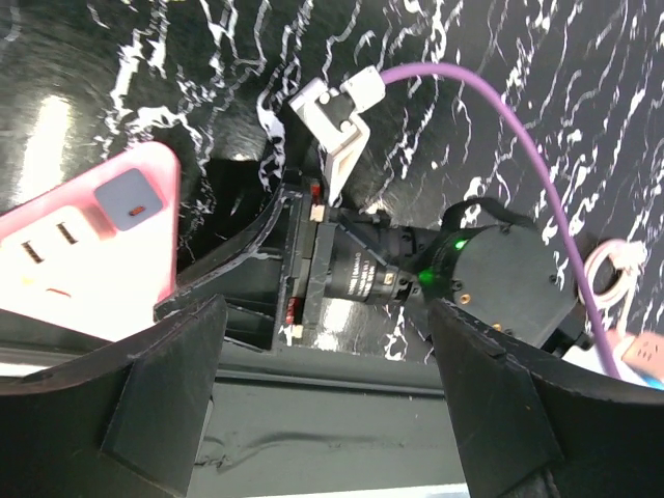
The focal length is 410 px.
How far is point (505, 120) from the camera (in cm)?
39.4
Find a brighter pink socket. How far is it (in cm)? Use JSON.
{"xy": [88, 248], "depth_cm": 21.3}
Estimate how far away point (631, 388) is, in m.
0.07
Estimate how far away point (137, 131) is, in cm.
27.1
